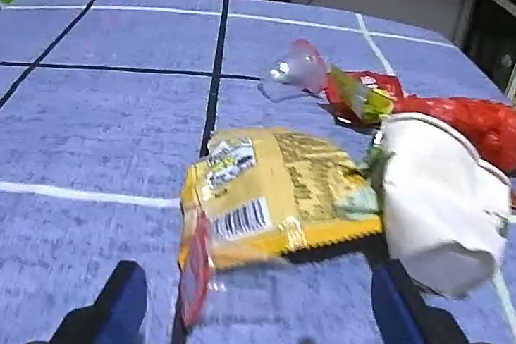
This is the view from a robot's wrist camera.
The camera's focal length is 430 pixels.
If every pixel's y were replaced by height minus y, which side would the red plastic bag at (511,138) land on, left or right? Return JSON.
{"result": "right"}
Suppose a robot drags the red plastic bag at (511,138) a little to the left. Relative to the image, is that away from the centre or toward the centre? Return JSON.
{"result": "toward the centre"}
